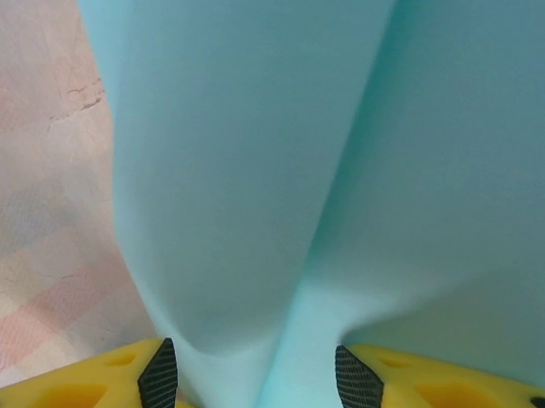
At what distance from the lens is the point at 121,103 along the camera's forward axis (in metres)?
0.093

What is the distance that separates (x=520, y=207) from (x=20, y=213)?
169 mm

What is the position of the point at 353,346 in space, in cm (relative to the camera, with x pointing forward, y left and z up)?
(8.7, -1.8, -3.1)

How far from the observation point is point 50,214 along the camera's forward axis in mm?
142

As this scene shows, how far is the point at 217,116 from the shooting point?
7.7 centimetres

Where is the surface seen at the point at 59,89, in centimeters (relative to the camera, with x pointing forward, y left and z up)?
(10.5, 5.8, 3.1)

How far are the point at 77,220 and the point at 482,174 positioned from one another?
0.122 m

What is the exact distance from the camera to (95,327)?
16.7cm

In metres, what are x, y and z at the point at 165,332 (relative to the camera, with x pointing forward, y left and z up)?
(0.131, 0.036, -0.043)

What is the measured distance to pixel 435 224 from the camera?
0.067 m

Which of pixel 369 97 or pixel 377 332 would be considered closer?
pixel 369 97

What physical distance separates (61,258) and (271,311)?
101 mm

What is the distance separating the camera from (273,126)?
7.2 centimetres

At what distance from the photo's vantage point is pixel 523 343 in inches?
2.68

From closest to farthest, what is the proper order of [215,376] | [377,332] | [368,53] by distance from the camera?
[368,53]
[377,332]
[215,376]

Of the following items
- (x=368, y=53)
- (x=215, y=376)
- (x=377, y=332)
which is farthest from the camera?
(x=215, y=376)

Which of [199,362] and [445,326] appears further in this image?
[199,362]

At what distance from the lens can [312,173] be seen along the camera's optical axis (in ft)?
0.241

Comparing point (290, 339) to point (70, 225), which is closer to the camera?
point (290, 339)

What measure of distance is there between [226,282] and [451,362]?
5.3 cm

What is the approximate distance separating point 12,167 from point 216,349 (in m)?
0.101

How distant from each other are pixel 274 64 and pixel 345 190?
0.025 metres

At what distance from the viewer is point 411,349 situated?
0.081 m
